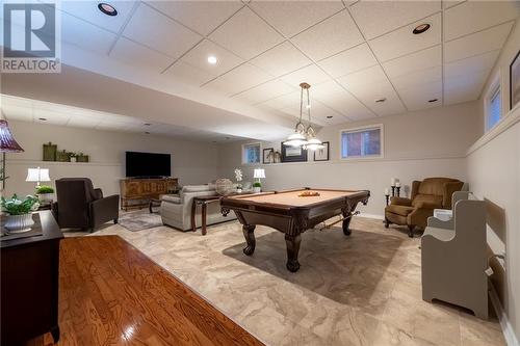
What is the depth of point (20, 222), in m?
1.465
